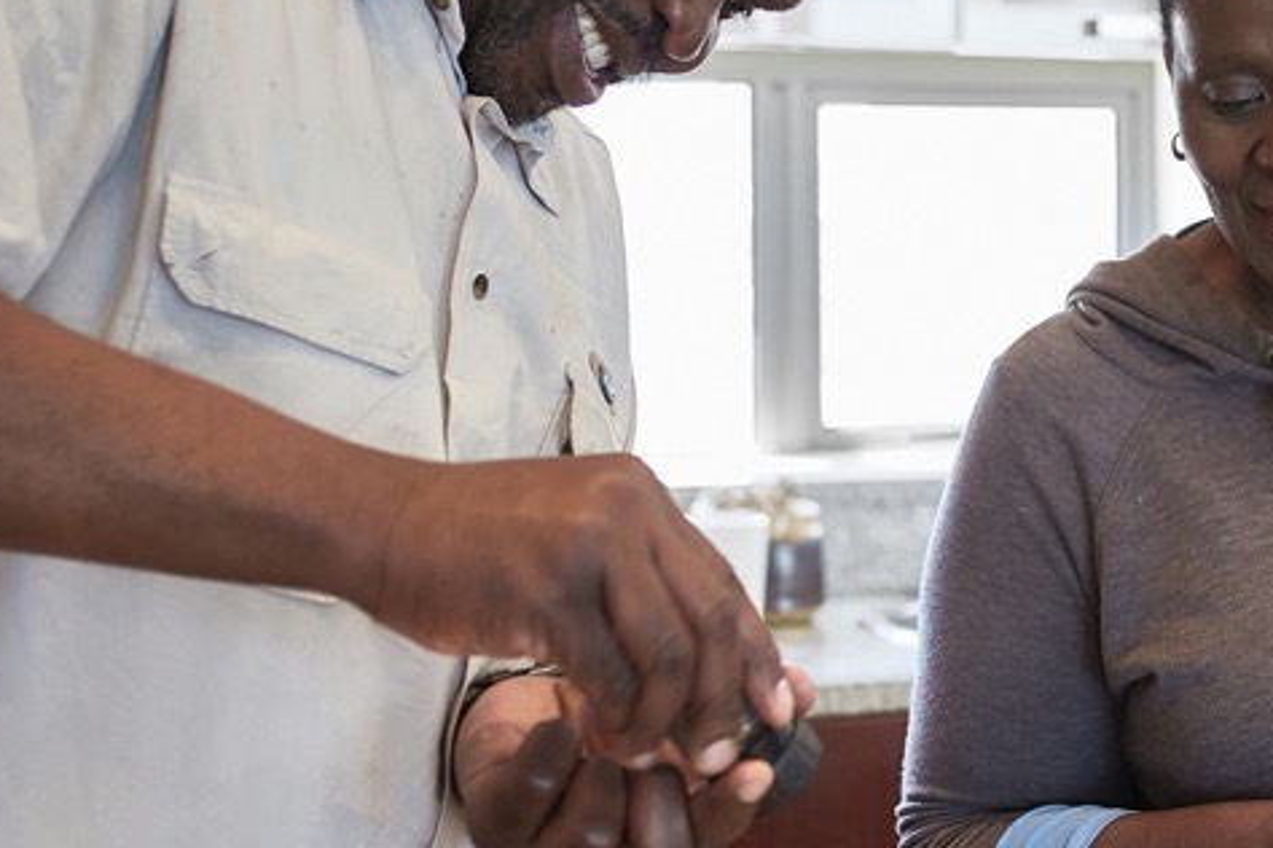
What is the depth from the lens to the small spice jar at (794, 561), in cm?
349.6
